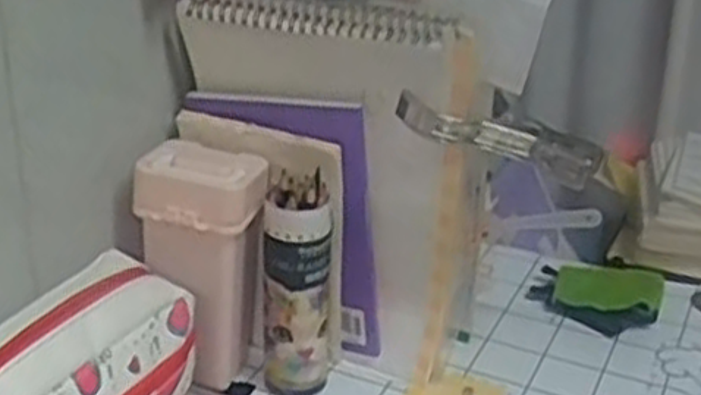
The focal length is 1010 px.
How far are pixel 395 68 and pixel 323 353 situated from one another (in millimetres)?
225

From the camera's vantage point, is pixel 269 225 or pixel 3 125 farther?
pixel 269 225

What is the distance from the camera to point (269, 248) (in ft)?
2.333

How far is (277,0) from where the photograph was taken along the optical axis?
2.298ft

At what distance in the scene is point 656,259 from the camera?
1.467 metres

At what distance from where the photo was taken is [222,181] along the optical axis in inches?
27.05

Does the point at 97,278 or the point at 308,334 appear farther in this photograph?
the point at 308,334

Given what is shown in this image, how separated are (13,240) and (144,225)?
9.4 cm

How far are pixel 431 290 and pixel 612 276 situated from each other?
0.801ft

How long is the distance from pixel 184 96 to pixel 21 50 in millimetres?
175

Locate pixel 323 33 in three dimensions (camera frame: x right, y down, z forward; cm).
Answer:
(-1.8, -11.1, 69.0)

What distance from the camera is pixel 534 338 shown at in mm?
869

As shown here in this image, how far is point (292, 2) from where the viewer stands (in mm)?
696

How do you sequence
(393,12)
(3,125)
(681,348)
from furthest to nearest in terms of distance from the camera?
(681,348), (393,12), (3,125)

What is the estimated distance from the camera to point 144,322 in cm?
61.7

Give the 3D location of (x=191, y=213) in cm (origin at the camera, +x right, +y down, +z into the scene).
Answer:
(-10.8, 1.1, 68.9)

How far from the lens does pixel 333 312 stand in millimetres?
777

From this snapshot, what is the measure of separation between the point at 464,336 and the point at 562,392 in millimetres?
96

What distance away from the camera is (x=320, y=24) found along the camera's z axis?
690mm

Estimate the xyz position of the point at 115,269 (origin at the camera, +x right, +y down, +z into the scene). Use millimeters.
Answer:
(-148, 45, 638)

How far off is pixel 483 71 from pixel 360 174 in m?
0.115

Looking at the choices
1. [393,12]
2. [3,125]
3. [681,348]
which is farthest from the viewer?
[681,348]

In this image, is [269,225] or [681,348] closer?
[269,225]
